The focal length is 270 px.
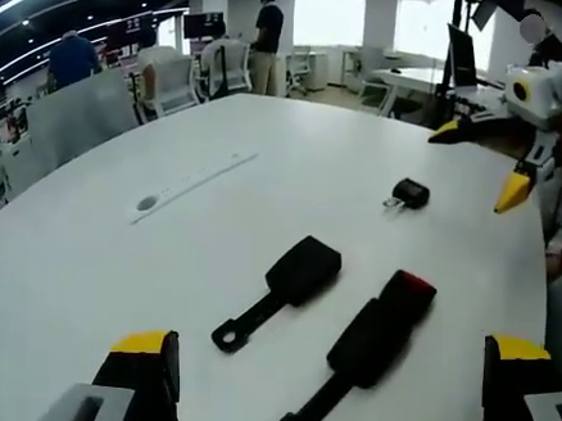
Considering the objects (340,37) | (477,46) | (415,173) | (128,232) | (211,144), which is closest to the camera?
(128,232)

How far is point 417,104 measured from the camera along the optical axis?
217.1 cm

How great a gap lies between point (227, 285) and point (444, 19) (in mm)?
4625

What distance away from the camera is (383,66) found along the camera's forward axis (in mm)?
2389

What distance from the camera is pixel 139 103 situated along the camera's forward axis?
222.3cm

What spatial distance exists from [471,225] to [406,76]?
6.140 ft

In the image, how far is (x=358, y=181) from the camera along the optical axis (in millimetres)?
441

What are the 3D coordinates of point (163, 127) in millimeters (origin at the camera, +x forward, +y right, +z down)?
(777, -380, -254)

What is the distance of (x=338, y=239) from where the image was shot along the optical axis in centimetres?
33.3

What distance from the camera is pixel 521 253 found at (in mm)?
266

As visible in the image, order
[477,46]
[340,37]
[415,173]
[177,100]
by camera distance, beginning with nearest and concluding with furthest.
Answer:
[415,173], [177,100], [477,46], [340,37]

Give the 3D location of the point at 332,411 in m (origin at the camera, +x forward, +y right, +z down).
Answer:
(0.170, 0.033, 0.160)

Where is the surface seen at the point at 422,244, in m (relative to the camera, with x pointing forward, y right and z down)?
(0.310, 0.179, 0.045)

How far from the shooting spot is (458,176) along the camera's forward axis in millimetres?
442

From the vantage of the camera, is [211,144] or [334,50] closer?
[211,144]

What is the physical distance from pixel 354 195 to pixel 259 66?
3.303 meters

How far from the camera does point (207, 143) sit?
62.5 cm

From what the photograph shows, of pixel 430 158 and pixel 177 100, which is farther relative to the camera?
pixel 177 100

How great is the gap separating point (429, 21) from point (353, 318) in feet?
15.276

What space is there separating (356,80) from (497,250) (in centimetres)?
469.5

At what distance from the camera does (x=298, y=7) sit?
170.37 inches

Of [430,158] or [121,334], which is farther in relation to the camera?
[430,158]

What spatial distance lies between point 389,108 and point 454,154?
1.747 metres
